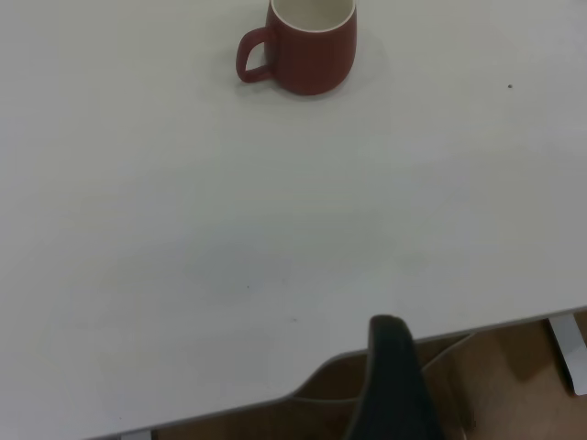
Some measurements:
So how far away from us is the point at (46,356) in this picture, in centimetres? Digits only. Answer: 45.5
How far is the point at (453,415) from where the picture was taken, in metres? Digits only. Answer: 1.191
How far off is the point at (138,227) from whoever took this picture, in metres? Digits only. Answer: 0.508
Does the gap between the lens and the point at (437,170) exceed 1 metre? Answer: no
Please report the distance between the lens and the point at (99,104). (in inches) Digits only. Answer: 22.2
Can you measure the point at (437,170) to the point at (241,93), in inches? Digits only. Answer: 8.4
